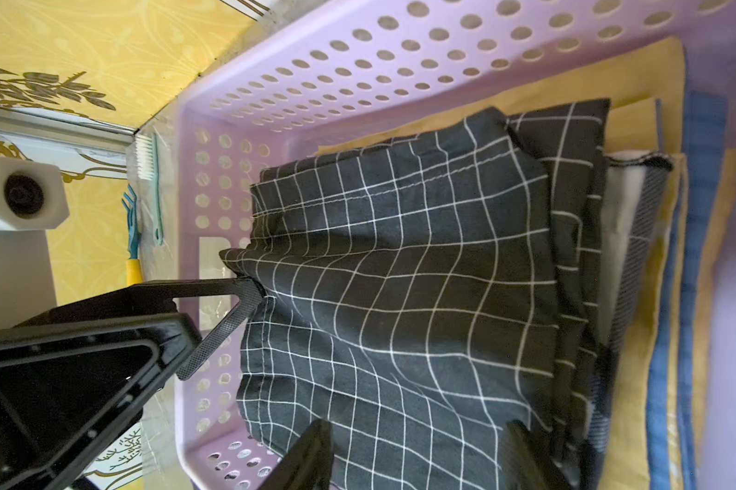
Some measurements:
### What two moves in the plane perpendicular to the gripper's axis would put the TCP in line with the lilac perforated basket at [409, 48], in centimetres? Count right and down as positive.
[-0.1, -10.4]

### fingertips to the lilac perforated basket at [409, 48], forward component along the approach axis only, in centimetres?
10.1

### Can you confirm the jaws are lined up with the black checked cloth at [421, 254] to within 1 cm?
Nope

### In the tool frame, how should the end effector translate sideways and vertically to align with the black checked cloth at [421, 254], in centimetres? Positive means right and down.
[+0.5, -2.6]

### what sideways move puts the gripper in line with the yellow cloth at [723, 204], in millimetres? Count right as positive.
+114

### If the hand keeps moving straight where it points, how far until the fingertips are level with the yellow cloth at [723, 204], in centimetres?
4.8

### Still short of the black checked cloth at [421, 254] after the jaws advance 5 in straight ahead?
Nope

